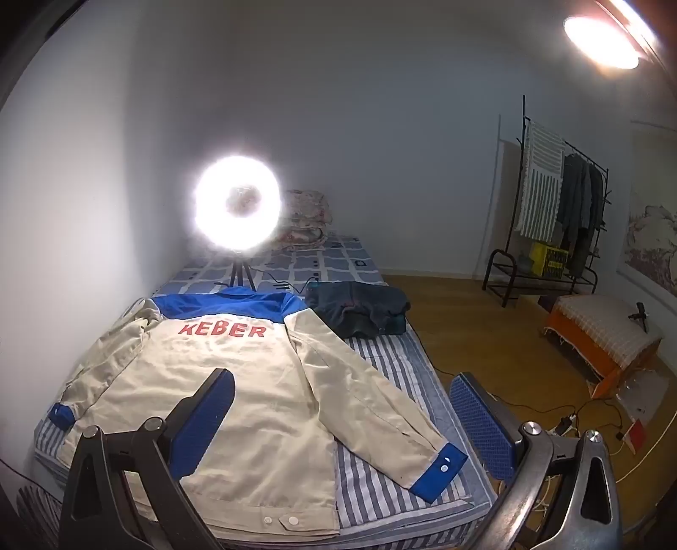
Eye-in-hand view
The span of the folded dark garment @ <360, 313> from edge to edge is 0.28 m.
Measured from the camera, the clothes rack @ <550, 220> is 1.68 m away.
